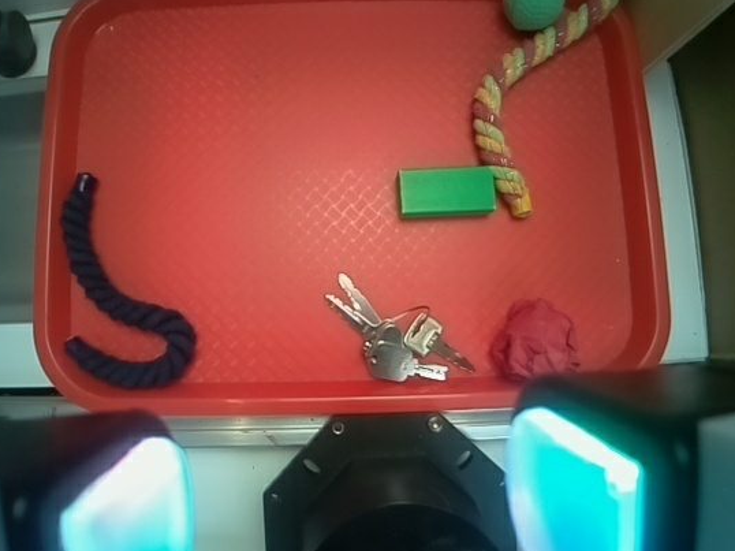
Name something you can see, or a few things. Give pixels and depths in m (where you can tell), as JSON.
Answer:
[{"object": "striped rope", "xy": [487, 130]}, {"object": "dark blue rope", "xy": [134, 313]}, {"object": "silver keys", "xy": [392, 339], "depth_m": 0.285}, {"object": "crumpled red ball", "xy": [533, 339], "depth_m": 0.264}, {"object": "red tray", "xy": [238, 152], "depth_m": 0.302}, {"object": "green block", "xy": [447, 193], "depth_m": 0.296}]

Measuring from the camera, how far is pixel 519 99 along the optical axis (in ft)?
1.039

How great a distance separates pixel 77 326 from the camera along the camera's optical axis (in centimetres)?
28.2

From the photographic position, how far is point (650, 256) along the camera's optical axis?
0.295 meters

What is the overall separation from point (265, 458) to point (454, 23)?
327mm

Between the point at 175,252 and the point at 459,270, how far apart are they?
0.189m

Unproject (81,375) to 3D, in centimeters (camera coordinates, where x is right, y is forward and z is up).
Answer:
(-18.0, 27.0, -6.3)

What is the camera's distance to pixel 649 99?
0.322 meters

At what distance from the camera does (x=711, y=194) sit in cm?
30.7

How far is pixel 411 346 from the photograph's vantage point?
28.2 centimetres

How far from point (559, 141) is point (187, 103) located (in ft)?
0.851

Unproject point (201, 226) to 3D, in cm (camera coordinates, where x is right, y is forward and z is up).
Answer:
(-11.0, 29.6, 3.3)

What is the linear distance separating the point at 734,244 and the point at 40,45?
0.512m

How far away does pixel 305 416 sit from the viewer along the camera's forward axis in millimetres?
267

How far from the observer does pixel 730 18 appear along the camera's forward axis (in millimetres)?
266
